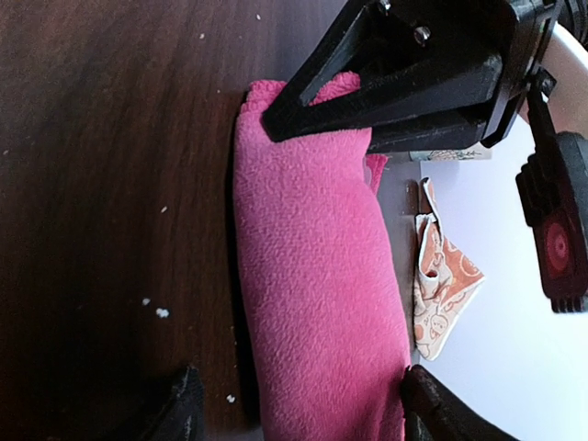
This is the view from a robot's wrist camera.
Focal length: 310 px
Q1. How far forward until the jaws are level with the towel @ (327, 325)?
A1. 0.7 cm

